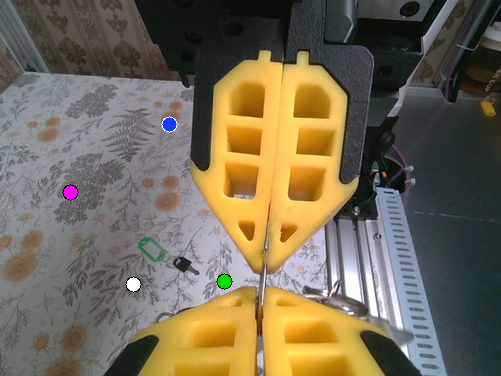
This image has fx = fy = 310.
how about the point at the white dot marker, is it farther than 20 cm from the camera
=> Yes
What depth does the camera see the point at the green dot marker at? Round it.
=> Approximately 42 cm.
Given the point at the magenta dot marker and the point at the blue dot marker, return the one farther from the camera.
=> That would be the point at the blue dot marker.
